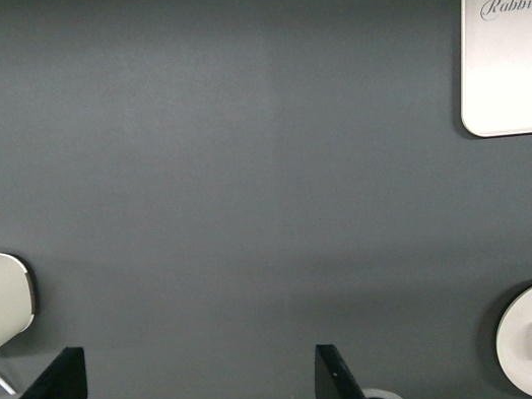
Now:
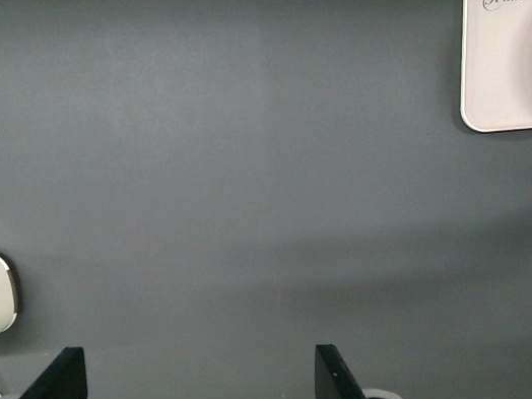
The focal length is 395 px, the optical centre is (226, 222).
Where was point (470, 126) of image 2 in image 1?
[471, 131]
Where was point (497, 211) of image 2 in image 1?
[500, 214]
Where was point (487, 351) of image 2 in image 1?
[494, 353]
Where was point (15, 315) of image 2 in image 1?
[33, 316]
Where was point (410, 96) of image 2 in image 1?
[412, 103]
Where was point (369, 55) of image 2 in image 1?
[370, 64]
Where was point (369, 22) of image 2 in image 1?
[370, 33]
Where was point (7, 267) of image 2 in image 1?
[25, 270]
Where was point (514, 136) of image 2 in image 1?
[515, 140]
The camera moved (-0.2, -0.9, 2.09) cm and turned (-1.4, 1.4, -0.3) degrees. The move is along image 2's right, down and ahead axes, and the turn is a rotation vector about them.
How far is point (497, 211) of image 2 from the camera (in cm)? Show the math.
Same point in image 1: (500, 214)
Lens distortion: small
Corrected for the turn = (500, 214) rotated by (1.4, -1.4, 0.3) degrees = (486, 206)
Parallax in x = 486 − 497 = -11 px
Pixels from centre = 486 − 226 = 260 px
Depth = (focal length × move right − pixels from centre × move ahead) / parallax = (395 × (-0.2) − 260 × 2.09) / (-11) = (-79 − 543.4) / (-11) = -622.4 / (-11) = 56.6 cm
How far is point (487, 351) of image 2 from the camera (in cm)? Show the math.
Same point in image 1: (494, 353)
Lens distortion: small
Corrected for the turn = (494, 353) rotated by (1.4, -1.4, 0.3) degrees = (478, 342)
Parallax in x = 478 − 487 = -9 px, too small to triangulate
Depth by eye ≈ 60.3 cm
